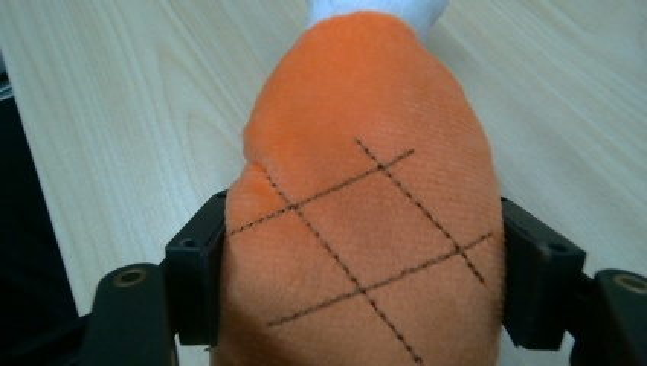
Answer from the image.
Input: Would point column 115, row 247 be farther from the viewpoint than point column 490, row 346? Answer yes or no.
Output: yes
Input: Let me know the depth of point column 43, row 247. I need it in centimetres. Answer in a sentence.
Output: It's about 21.7 cm away.
Input: Between point column 473, row 208 and point column 189, row 195, what's closest to the camera? Answer in a sentence.
Output: Point column 473, row 208 is closest.
Input: Which is closer to where the photo was taken from, point column 31, row 287 or point column 389, row 348? Answer in a sentence.
Output: Point column 389, row 348 is closer to the camera.
